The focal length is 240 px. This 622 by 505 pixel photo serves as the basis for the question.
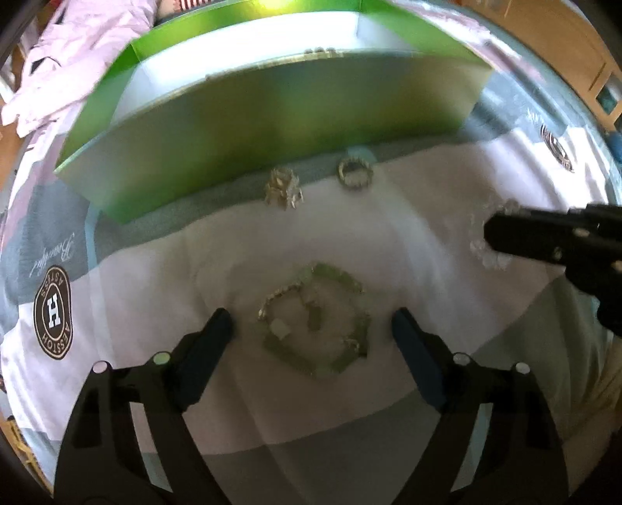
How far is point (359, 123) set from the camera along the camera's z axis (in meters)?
0.126

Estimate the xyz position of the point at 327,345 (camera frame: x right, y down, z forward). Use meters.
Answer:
(0.008, 0.047, 0.107)

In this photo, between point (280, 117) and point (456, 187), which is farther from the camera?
point (456, 187)

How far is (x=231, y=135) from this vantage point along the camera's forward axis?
0.347 ft

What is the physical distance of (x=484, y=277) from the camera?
0.116 metres

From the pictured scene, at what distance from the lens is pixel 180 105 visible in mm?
78

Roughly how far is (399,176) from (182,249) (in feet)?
0.450

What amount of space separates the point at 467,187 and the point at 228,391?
7.54 inches

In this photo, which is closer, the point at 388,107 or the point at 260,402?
the point at 260,402

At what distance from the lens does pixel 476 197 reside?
0.134 meters

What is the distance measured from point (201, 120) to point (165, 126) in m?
0.017

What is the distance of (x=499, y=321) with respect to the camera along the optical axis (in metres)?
0.107

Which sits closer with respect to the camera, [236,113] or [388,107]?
[236,113]

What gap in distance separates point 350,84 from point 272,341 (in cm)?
13.0

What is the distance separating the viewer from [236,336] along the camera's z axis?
108 millimetres

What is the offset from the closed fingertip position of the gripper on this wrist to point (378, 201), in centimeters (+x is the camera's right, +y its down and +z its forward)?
(3.9, -6.1, 0.2)

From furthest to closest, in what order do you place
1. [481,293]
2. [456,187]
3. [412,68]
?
1. [456,187]
2. [481,293]
3. [412,68]

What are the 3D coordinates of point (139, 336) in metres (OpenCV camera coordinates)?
(-0.098, 0.051, 0.105)

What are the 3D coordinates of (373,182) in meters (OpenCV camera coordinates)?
(0.038, -0.039, 0.136)

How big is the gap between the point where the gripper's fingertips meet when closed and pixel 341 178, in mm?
78

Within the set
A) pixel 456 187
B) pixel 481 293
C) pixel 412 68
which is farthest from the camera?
pixel 456 187

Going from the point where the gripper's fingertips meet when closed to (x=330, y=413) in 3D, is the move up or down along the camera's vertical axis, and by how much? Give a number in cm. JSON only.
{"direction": "down", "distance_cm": 4.5}

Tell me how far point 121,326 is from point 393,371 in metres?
0.157

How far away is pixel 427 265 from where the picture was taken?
0.391 ft

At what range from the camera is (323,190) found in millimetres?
134

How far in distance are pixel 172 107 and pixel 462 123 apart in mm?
198

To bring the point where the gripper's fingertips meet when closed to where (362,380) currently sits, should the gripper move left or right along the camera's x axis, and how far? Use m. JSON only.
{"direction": "right", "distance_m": 0.025}
